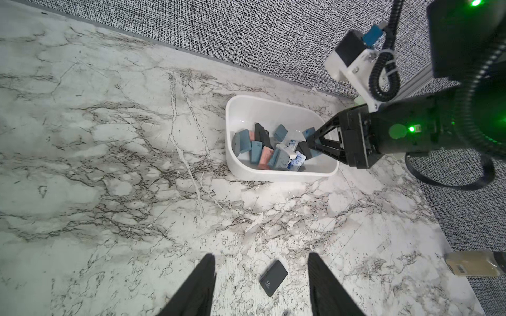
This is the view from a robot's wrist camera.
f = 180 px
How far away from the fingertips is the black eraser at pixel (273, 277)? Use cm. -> about 22.2 centimeters
